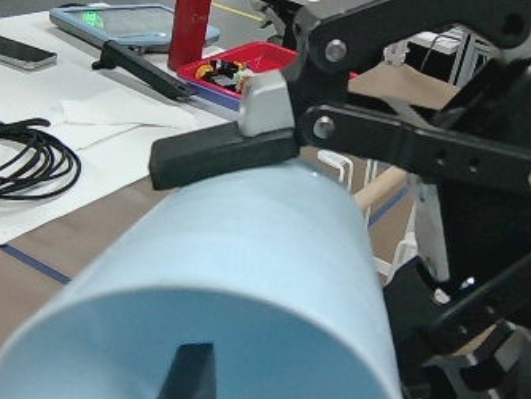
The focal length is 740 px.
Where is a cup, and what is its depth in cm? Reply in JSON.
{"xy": [250, 263], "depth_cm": 13.4}
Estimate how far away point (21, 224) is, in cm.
84.3
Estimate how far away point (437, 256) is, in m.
0.20
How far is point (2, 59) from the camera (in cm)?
125.4
